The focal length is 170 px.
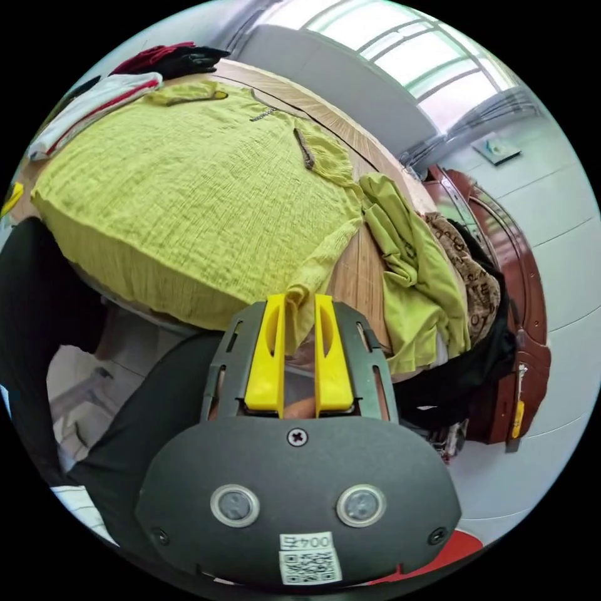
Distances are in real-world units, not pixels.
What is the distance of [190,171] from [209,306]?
214 millimetres

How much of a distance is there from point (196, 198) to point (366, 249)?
367 mm

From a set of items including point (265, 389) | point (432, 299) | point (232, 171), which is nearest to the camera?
point (265, 389)

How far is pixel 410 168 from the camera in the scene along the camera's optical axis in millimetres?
1453

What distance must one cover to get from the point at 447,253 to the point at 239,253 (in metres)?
0.800

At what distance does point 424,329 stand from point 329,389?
1.437 ft

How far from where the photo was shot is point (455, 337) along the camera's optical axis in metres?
0.394

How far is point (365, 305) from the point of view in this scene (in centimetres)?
33.2

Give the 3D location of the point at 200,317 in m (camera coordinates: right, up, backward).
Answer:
(-0.135, -0.014, -0.208)

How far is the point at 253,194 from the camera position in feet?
0.814

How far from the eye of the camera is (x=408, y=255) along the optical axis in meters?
0.447

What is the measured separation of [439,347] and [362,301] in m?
0.335

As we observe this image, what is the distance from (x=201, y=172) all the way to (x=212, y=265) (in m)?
0.166

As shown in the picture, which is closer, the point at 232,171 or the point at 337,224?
the point at 232,171

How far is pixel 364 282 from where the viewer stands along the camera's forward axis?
351mm

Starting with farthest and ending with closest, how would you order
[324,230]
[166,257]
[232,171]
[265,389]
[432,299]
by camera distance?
[432,299], [324,230], [232,171], [166,257], [265,389]

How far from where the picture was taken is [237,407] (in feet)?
0.188

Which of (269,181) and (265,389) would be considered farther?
(269,181)

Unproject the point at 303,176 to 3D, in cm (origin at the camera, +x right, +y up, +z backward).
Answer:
(0.3, 29.7, -33.6)

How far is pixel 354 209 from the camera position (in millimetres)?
420

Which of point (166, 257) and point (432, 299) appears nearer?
point (166, 257)

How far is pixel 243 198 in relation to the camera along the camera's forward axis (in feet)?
0.773

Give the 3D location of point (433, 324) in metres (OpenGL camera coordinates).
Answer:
(0.363, -0.050, -0.401)
